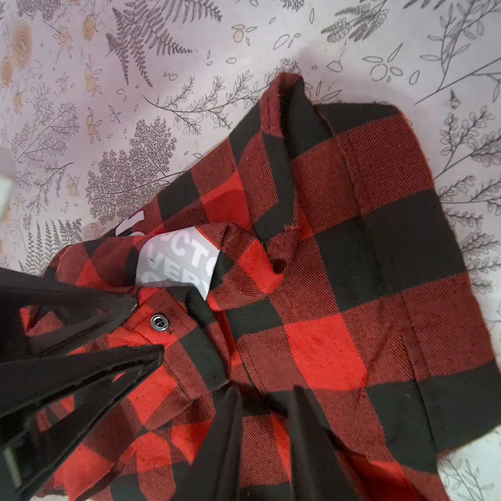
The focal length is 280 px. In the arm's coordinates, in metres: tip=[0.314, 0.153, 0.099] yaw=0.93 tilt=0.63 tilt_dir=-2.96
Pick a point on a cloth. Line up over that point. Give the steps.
Cloth: pixel (337, 308)
Going straight down, the gripper lands at: (324, 332)
Offset right in the picture ≈ 0.008 m
Offset up in the picture ≈ 0.014 m
Picture right, in the arm's axes = (cos(yaw), sin(yaw)) = (cos(0.93), sin(0.93)) = (0.598, 0.802)
Picture up, in the arm's axes = (-sin(yaw), cos(yaw)) = (-0.802, 0.598)
Move = offset right × picture right + offset up × picture up = 0.008 × (0.598, 0.802) + 0.014 × (-0.802, 0.598) = (-0.006, 0.015) m
Goal = tip + move = (0.314, 0.153) + (-0.006, 0.015) = (0.308, 0.168) m
Length of the move = √((-0.006)² + 0.015²) = 0.016 m
Lined up before the move (within 0.02 m)? 0.016 < 0.02, so yes
